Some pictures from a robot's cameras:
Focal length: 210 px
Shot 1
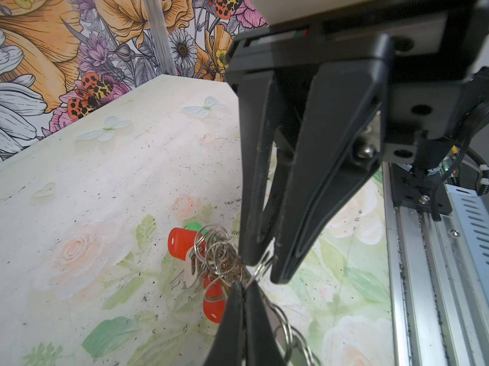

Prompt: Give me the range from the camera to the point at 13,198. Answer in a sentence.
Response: I'd estimate 35.2 cm.

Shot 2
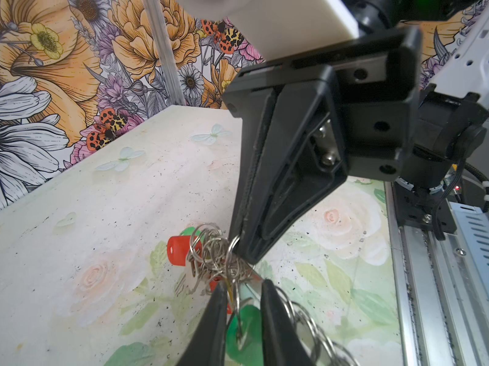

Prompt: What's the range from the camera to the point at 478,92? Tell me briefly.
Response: Looks like 24.7 cm.

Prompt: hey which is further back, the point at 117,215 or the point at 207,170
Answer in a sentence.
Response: The point at 207,170 is more distant.

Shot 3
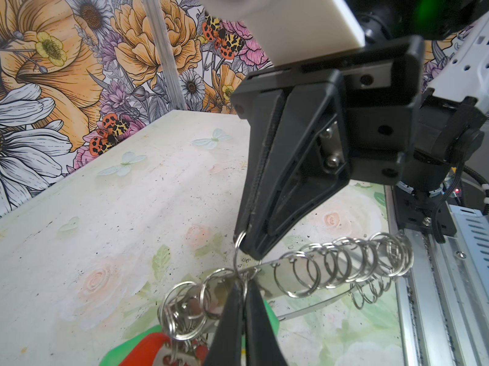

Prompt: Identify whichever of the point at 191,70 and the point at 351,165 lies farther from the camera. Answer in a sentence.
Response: The more distant is the point at 191,70.

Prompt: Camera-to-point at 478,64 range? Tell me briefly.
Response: 24.8 cm or so.

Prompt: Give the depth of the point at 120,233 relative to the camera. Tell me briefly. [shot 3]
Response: About 36.8 cm.

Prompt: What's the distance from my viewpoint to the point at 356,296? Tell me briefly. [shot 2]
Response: 25.1 cm.

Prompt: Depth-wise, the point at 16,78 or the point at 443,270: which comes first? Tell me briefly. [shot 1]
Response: The point at 443,270, it seems.

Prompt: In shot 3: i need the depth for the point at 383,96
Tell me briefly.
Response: Looks like 10.0 cm.

